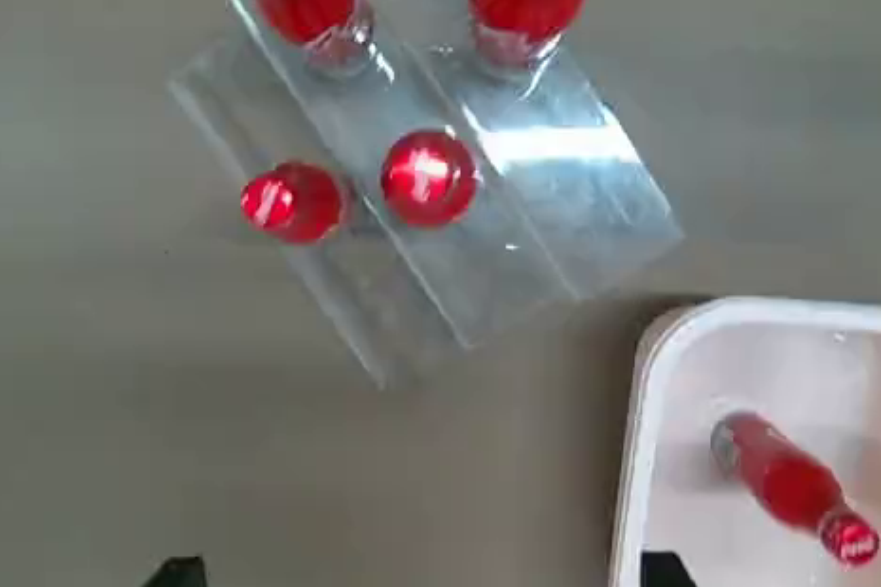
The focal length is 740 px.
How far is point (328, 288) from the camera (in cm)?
59.2
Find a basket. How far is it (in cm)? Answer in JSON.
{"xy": [631, 510], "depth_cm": 47.0}
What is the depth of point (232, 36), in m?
0.563
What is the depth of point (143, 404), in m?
0.607
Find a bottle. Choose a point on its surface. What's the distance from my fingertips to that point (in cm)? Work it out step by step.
Where the fingertips would meet: at (430, 559), depth ~ 15.6 cm
Bottle: at (789, 485), depth ~ 48.8 cm
Ahead = object depth - fingertip depth = 48.8 - 15.6 = 33.2 cm
Right of the fingertips ~ 22.1 cm
Down from the fingertips ~ 6.8 cm
Total distance = sqrt(ahead**2 + right**2 + down**2) = sqrt(33.2**2 + 22.1**2 + 6.8**2) = 40.5 cm
